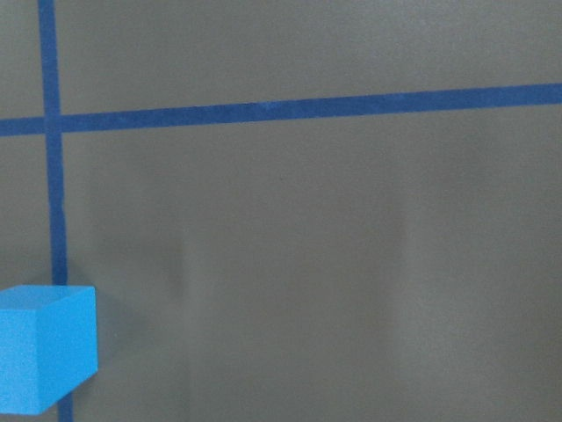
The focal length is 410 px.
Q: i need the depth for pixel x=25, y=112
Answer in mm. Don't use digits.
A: two hundred thirty-four millimetres
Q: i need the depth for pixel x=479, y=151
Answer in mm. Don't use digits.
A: two hundred five millimetres
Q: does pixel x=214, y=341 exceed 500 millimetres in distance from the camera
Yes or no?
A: no
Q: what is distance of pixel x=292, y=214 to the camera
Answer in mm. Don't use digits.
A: two hundred eighteen millimetres
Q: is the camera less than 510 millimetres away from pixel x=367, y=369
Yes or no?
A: yes
